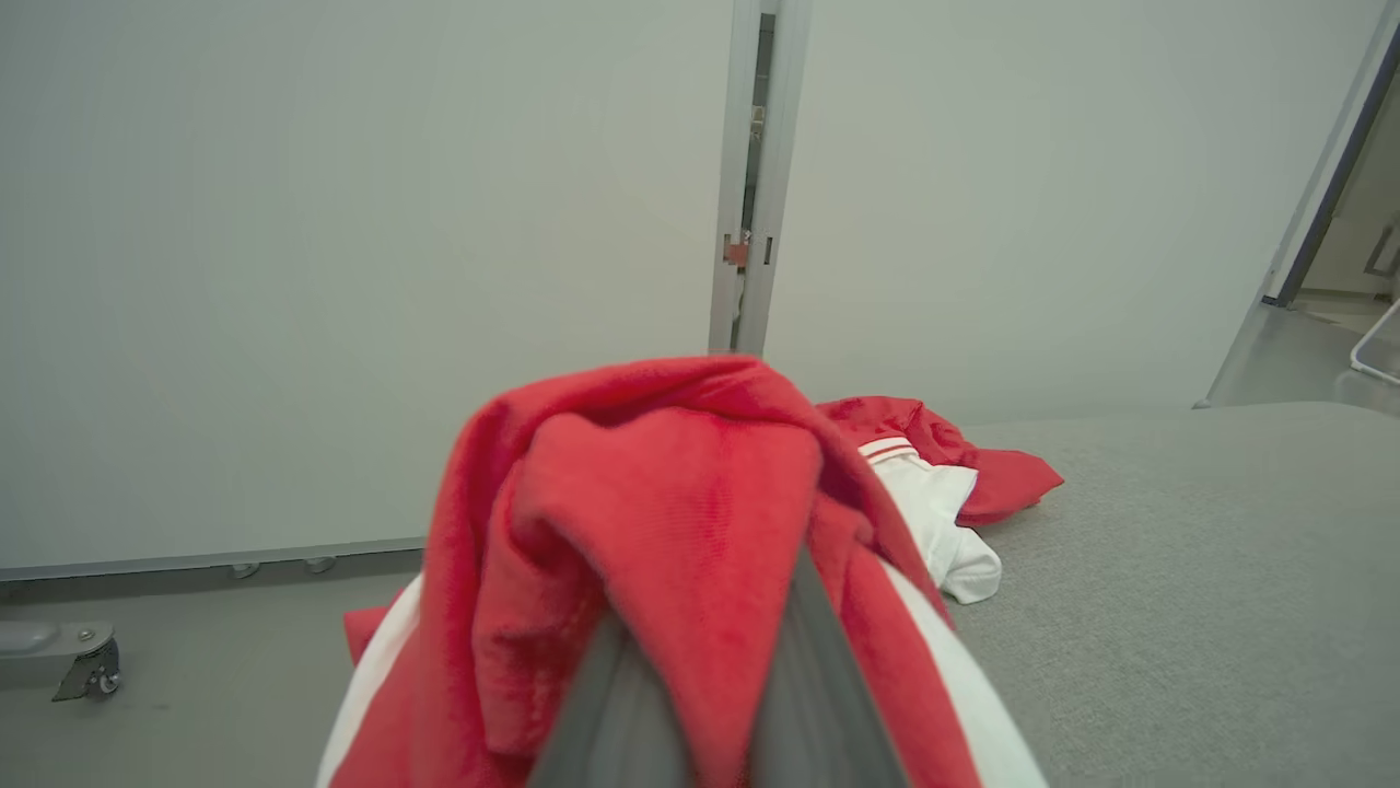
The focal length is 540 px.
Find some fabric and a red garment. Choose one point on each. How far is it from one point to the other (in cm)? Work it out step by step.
Fabric: at (931, 488), depth ≈ 36.8 cm
Red garment: at (1018, 477), depth ≈ 39.3 cm
Offset across the image ≈ 7.7 cm
Depth offset = 39.3 - 36.8 = 2.5 cm
Distance = √(offset across the image² + depth offset²) = √(7.7² + 2.5²) = 8.1 cm
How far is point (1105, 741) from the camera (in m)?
0.249
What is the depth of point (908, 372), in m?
0.827
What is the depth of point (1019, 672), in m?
0.283
